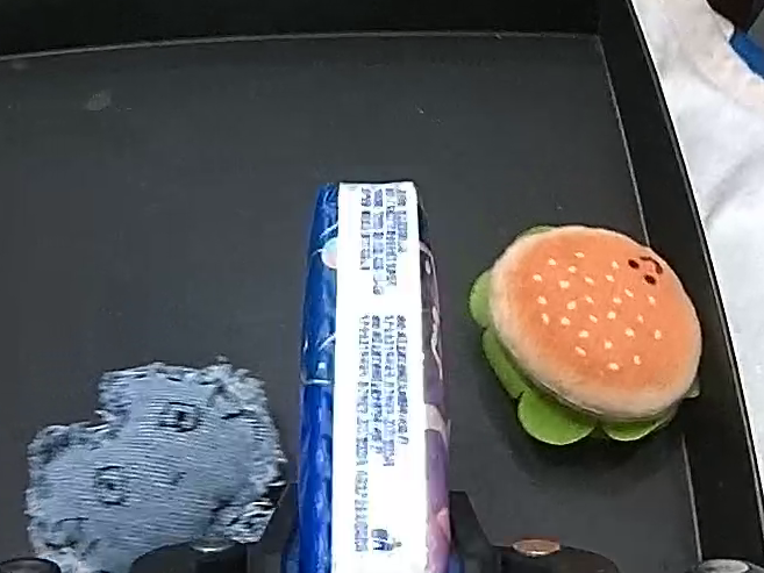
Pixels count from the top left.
**Question:** How far from the camera would you say the burger plush seen at (x=588, y=335) is in meters? No need to be exact. Just the number.
**Answer:** 0.20

**Question:** How far from the camera would you say the blue tissue pack seen at (x=379, y=381) is in meters? No need to be exact. Just the number.
**Answer:** 0.12

**Question:** Confirm or deny: the burger plush seen at (x=588, y=335) is wider than 0.02 m. (Y/N)
**Answer:** Y.

